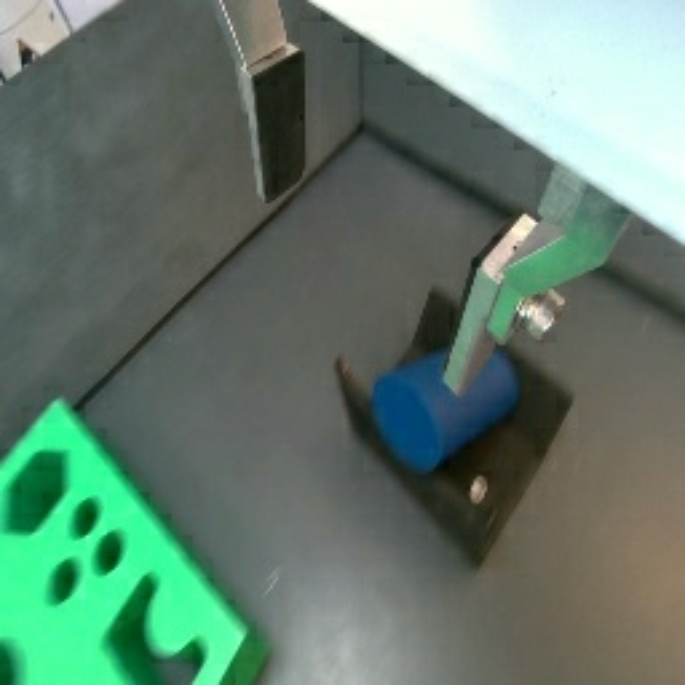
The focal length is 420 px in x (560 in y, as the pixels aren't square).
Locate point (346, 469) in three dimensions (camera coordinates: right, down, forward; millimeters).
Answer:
(9, 72, 326)

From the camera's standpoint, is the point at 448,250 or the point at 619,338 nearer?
the point at 619,338

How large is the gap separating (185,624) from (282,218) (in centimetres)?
32.0

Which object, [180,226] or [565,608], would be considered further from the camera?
[180,226]

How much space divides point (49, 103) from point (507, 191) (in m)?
0.43

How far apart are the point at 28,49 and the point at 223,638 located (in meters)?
0.55

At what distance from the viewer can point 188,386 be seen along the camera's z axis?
390 mm

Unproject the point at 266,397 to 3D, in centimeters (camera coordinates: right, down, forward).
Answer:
(-6.0, 3.4, 36.9)

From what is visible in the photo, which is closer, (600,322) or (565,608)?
(565,608)

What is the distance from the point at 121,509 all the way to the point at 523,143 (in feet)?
1.34

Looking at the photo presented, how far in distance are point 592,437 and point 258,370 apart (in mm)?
271

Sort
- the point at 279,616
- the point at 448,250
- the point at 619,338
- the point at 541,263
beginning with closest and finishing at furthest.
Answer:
the point at 541,263 → the point at 279,616 → the point at 619,338 → the point at 448,250

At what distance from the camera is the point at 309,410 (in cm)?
35.5

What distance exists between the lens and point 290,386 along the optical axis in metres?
0.37

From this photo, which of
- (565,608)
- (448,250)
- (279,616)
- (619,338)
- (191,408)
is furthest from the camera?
(448,250)

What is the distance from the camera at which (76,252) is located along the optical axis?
0.39 m

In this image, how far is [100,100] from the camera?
0.40 meters

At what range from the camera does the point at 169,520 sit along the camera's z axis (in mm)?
334

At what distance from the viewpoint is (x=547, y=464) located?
0.980 feet

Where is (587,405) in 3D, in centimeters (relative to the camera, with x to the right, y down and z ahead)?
(19.0, 3.4, 31.2)

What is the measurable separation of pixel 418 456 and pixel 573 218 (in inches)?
6.63

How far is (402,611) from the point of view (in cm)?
27.5

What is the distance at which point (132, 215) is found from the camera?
0.41m
